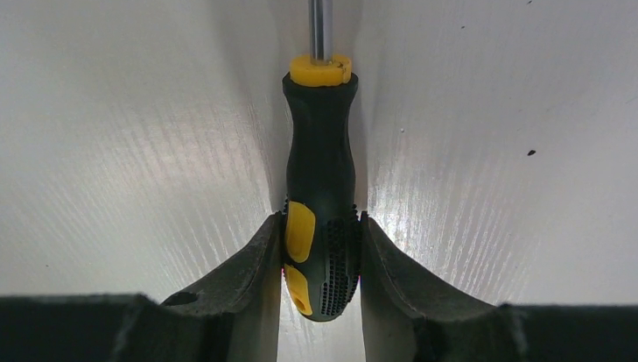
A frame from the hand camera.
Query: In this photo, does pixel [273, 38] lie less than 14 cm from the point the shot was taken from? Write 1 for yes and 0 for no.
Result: 1
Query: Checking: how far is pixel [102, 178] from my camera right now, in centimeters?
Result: Pixel [102, 178] sits about 14.1 cm away.
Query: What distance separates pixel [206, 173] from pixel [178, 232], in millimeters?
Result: The distance is about 37 mm.
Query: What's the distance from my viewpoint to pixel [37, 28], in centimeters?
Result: I'd say 10.6 cm.
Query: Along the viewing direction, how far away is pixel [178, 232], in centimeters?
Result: The camera is 16.0 cm from pixel [178, 232].
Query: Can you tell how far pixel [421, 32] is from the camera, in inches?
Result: That's 4.2 in.
